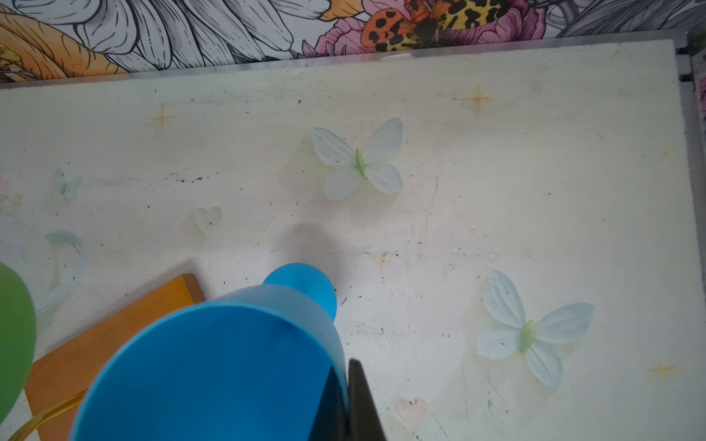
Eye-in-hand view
The extra depth of the surface at (93, 215) over the surface at (146, 15) is 46 millimeters.
Weighing the surface at (506, 215) against the surface at (70, 269) for camera distance, the nearer is the surface at (506, 215).
Along the camera's viewing axis, the surface at (557, 336) is 247 millimeters out.
The distance separating the surface at (219, 273) and the surface at (370, 301) is roughly 174 millimeters.
